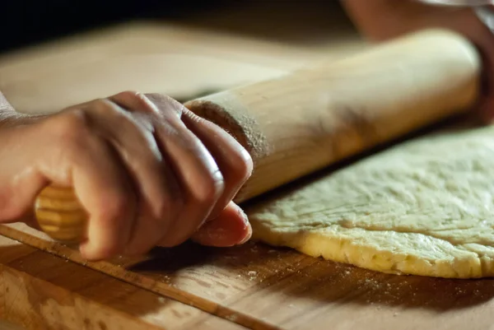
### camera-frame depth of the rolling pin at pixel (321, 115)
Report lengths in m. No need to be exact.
0.70 m

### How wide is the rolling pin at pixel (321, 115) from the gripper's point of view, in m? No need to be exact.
0.06 m

